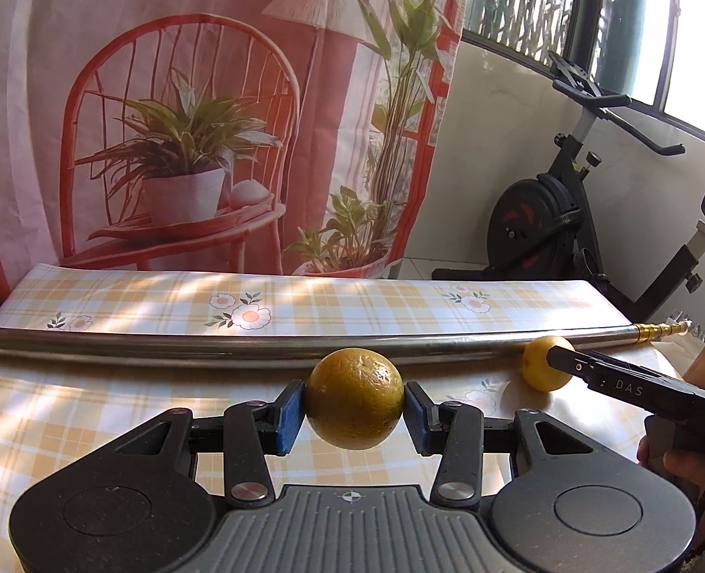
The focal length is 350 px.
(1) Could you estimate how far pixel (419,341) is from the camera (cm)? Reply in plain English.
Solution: In this image, the depth of pixel (419,341) is roughly 29.7 cm.
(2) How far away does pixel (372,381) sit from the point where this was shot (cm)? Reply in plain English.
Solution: Pixel (372,381) sits 12.6 cm from the camera.
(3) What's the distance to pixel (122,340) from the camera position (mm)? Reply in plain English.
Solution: From the lens, pixel (122,340) is about 235 mm away.
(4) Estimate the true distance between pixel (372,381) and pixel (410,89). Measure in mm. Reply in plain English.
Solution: The distance of pixel (372,381) from pixel (410,89) is about 807 mm.
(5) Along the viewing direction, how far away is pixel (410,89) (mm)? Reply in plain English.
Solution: Relative to the camera, pixel (410,89) sits at a depth of 739 mm.
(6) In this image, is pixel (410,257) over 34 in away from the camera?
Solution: yes
